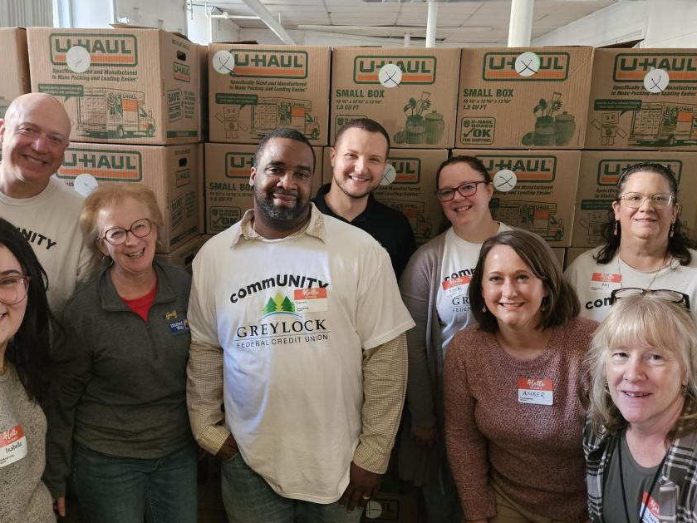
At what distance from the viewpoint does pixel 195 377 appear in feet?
4.56

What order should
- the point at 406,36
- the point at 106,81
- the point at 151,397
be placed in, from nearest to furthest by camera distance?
1. the point at 151,397
2. the point at 106,81
3. the point at 406,36

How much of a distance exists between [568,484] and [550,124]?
48.6 inches

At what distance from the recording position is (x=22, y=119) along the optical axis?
4.66 feet

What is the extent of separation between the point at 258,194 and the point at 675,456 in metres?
1.13

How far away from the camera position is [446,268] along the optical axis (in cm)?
166

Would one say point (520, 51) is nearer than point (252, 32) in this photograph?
Yes

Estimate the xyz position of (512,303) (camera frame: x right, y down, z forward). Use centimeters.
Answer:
(43, 11, 132)

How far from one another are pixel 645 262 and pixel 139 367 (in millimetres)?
1585

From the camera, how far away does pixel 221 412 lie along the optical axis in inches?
56.5

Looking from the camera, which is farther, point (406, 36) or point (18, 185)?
point (406, 36)

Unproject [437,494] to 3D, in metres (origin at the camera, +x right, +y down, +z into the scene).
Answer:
(0.31, 0.83, 1.80)

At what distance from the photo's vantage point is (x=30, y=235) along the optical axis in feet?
4.79

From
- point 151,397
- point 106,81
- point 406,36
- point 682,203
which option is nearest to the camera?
point 151,397

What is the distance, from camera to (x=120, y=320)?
1324 mm

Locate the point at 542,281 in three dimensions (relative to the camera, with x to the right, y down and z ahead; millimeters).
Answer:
(514, 51, 1335)

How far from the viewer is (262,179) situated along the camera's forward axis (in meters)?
1.30

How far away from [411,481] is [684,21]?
6.30 metres

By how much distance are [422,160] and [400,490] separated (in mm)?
1279

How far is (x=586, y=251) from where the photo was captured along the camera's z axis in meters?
1.87

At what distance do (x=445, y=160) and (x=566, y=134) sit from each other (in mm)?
459

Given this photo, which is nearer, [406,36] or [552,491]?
[552,491]

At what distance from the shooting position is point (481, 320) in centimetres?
144
